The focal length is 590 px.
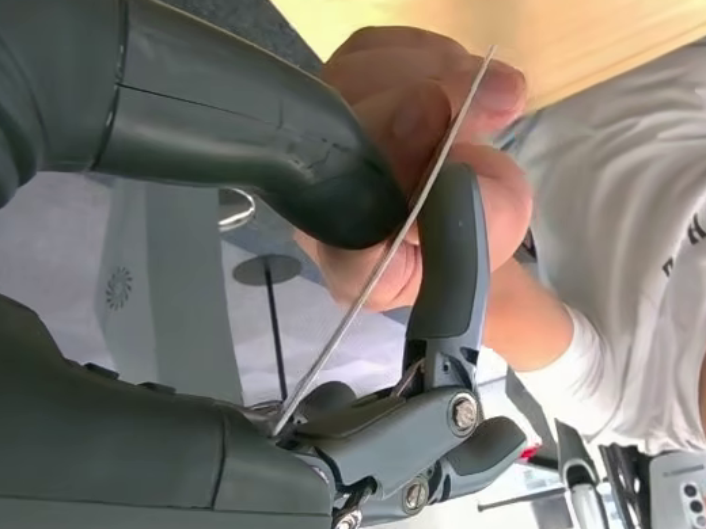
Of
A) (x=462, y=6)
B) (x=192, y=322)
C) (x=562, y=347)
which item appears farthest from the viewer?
(x=192, y=322)

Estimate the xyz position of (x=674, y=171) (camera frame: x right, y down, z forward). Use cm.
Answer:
(38.7, -11.2, 68.0)

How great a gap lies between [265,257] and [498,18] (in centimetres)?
191.8

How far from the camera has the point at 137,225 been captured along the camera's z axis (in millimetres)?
1230

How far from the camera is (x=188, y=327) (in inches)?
47.54

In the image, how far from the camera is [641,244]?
0.660 m

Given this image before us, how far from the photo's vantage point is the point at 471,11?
421 mm

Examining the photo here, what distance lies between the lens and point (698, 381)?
1.976 ft

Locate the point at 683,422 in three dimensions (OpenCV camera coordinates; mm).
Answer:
(364, 174, 609)

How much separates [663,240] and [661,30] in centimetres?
28.5

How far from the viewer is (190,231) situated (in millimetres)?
1306

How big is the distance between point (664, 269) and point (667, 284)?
1.8cm

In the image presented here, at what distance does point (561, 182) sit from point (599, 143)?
0.219ft

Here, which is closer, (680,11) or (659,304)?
(680,11)

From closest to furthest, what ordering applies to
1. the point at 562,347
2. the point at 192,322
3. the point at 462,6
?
the point at 462,6, the point at 562,347, the point at 192,322

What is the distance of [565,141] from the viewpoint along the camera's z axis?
75.3 centimetres

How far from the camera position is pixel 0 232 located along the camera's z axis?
1867 millimetres

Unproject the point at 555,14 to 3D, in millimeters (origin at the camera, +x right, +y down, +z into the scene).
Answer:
(152, -187, 434)

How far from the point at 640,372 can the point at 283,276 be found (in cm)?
191.7

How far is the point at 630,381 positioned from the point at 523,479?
14.166 feet

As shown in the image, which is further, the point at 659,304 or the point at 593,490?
the point at 593,490

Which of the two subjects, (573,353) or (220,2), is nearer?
(573,353)

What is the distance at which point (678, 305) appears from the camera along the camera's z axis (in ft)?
2.080
